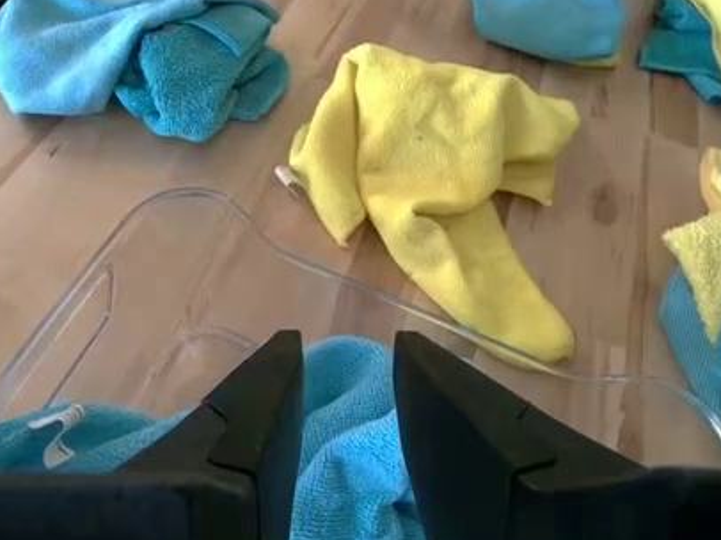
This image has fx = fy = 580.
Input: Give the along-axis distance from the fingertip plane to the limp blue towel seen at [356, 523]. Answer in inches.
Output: 3.5 in
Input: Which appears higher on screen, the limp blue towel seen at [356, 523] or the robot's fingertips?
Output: the robot's fingertips
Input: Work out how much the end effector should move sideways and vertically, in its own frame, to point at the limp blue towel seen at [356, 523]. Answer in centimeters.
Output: right 1.2 cm and down 12.6 cm
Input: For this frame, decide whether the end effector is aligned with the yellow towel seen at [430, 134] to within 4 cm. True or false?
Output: false
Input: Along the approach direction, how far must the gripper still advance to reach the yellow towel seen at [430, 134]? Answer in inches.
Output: 11.5 in
